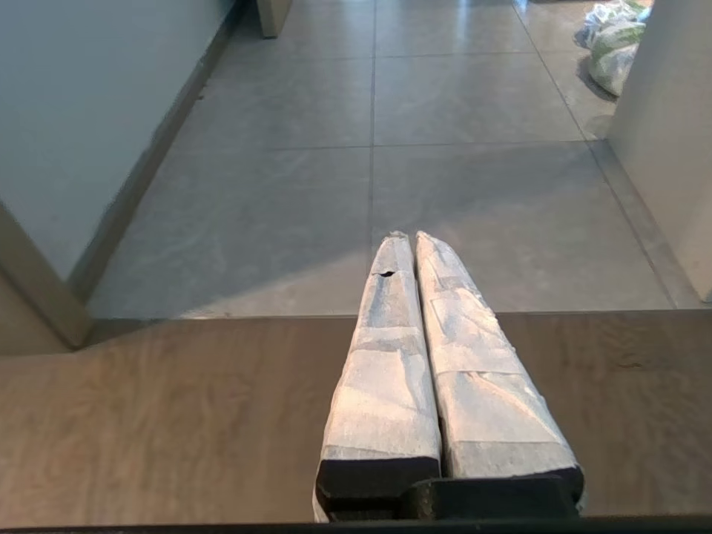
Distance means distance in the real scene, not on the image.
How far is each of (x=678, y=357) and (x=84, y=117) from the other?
50.85 inches

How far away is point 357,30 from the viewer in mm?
2023

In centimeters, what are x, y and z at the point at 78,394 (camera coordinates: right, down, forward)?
(-50.1, 23.2, 87.6)

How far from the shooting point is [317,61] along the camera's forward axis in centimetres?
181.8

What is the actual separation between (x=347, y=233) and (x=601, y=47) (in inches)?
44.76

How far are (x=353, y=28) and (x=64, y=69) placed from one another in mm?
1333

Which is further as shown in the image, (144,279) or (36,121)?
(144,279)

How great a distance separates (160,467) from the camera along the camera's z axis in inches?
30.49

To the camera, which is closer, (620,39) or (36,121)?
(36,121)

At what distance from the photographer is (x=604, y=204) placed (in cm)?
115.9

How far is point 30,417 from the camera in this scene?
851mm

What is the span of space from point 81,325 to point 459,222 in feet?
2.740

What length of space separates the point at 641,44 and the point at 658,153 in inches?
11.30

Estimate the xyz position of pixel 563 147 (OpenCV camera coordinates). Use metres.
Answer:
(0.580, -0.333, 1.337)

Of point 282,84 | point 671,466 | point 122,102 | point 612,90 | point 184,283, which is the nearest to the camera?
point 671,466

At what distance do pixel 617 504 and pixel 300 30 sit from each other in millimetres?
2016

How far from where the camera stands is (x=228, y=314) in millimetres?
983

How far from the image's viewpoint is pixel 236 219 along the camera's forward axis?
1.196 meters

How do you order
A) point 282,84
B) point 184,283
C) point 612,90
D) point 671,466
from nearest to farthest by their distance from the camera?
point 671,466 < point 184,283 < point 612,90 < point 282,84

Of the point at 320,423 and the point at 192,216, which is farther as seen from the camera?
the point at 192,216

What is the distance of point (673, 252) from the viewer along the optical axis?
1.031 meters

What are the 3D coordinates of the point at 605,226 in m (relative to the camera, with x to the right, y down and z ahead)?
(0.580, -0.093, 1.104)

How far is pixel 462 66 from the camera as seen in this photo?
5.689 feet
